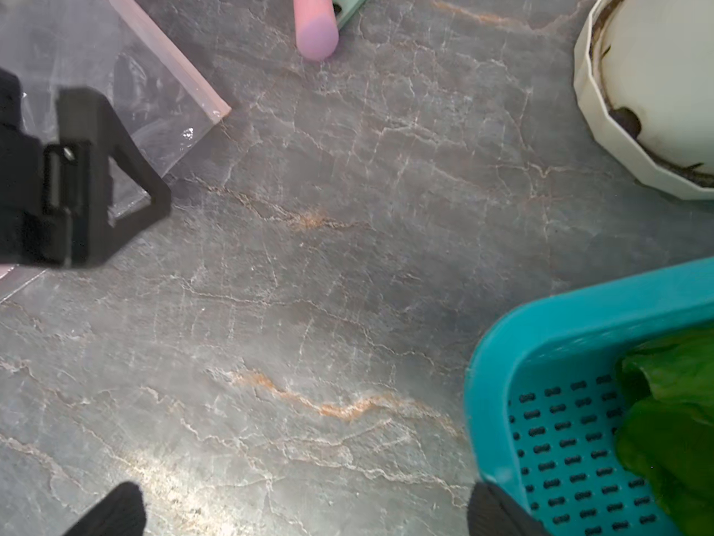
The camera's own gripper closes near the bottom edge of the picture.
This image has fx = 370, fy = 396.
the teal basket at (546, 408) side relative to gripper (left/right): right
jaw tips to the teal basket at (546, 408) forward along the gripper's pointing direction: 10.5 centimeters
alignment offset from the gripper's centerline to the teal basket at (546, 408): right: 14.0 centimeters and down: 6.4 centimeters
